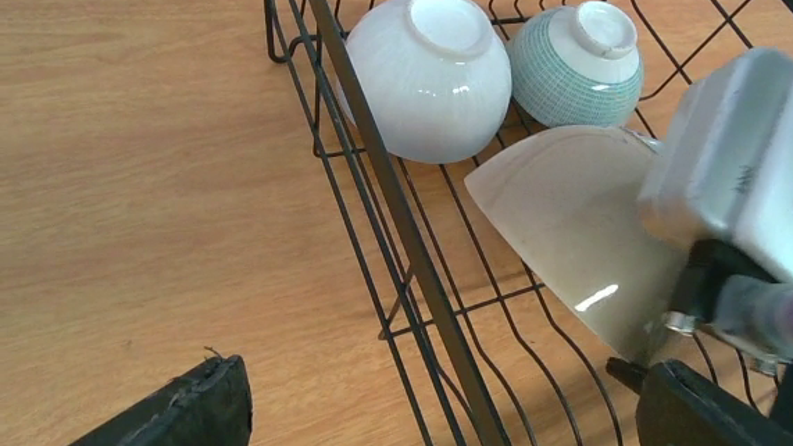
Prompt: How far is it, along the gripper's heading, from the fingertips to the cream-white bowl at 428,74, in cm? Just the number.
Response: 24.2

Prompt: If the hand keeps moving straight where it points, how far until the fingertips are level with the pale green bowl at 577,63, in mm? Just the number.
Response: 308

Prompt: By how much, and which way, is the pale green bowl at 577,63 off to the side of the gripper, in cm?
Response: right: 8.9

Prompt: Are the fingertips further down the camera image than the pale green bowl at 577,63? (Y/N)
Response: Y

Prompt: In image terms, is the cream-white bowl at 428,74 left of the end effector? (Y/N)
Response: Y

